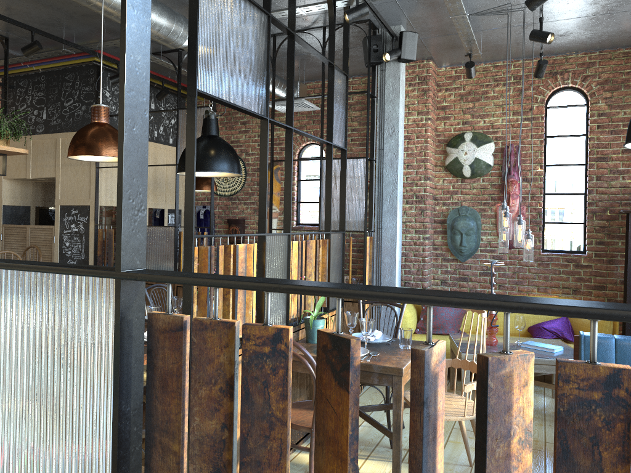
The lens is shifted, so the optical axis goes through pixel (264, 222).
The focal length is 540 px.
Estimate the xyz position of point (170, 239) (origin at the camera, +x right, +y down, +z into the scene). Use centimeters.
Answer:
(-101, 19, 586)

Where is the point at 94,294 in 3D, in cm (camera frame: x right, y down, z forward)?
(-24, 10, 76)

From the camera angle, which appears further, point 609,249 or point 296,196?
point 296,196

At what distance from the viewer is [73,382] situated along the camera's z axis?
2.54 ft

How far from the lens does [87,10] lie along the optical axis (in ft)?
15.7

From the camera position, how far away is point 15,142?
696cm

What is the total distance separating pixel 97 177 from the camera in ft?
20.8

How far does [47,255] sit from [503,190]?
5381 mm

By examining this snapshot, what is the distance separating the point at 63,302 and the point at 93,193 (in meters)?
5.82

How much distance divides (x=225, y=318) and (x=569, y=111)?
4.88 meters

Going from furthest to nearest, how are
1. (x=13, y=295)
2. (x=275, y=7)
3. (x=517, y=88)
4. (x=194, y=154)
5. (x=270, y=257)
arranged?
(x=517, y=88), (x=275, y=7), (x=270, y=257), (x=194, y=154), (x=13, y=295)

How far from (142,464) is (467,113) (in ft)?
16.3

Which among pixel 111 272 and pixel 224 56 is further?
pixel 224 56

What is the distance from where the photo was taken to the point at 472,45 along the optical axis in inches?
200

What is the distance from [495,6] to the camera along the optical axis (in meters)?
4.52

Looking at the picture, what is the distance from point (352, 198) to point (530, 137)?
2373mm

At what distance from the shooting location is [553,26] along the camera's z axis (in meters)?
4.95

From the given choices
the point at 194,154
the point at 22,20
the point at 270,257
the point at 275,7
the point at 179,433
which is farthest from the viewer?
the point at 22,20

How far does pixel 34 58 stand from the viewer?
579 centimetres

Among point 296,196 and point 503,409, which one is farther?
point 296,196

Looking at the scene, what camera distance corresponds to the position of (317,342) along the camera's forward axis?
2.05ft

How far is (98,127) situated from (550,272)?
4887 millimetres

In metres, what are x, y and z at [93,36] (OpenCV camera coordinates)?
(-1.71, -1.87, 5.44)
